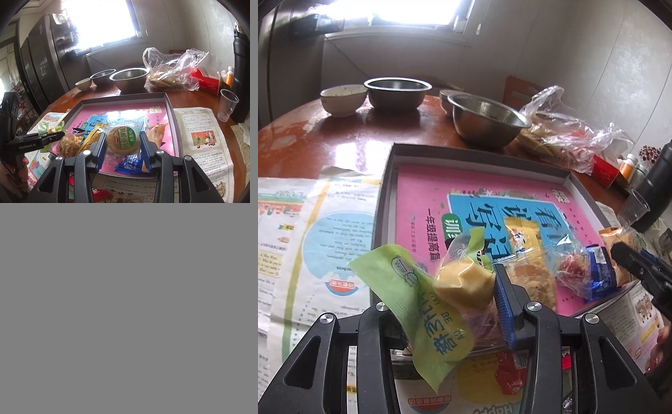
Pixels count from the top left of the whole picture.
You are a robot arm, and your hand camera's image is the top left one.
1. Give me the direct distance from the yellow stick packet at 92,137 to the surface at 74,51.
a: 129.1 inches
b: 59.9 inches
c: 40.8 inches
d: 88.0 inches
c
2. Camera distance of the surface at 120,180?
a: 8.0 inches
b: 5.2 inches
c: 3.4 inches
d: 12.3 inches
b
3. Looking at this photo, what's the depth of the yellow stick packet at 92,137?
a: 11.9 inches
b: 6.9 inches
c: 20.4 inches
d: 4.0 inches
b
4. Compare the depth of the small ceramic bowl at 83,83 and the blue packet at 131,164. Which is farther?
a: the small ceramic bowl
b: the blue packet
a
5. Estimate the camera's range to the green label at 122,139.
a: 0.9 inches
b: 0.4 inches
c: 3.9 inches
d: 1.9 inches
c
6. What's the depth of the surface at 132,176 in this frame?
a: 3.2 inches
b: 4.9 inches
b
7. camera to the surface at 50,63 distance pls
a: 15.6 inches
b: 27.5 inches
b
